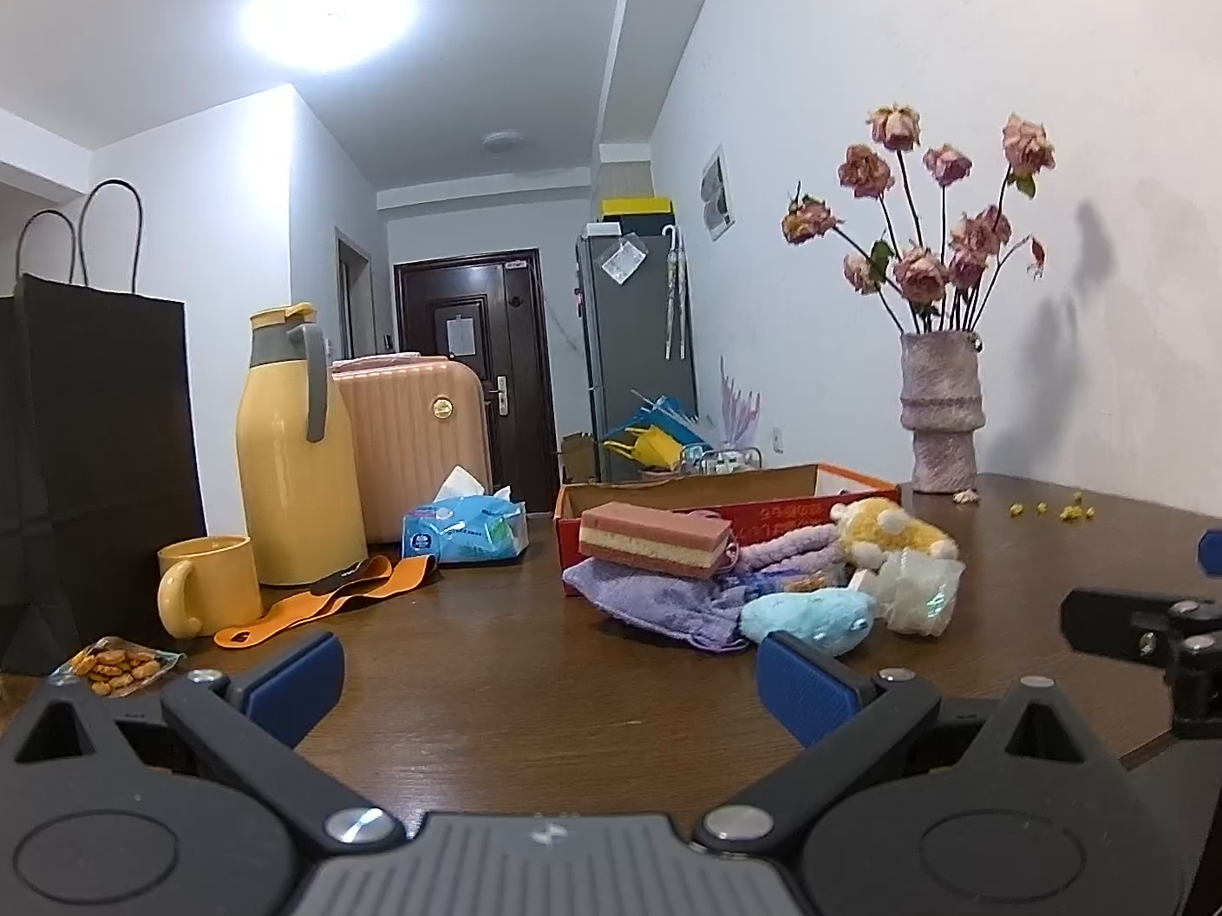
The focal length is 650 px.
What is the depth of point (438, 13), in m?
2.31
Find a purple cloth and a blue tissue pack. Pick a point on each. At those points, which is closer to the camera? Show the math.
Purple cloth: pixel (696, 612), depth ≈ 42.3 cm
Blue tissue pack: pixel (456, 530), depth ≈ 70.1 cm
Depths: 42.3 < 70.1
Closer to the camera: purple cloth
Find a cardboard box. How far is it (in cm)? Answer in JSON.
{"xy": [769, 507], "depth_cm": 54.3}
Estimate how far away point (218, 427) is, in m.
2.85
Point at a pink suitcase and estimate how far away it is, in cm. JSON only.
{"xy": [417, 413], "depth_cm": 80.4}
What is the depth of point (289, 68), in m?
2.54
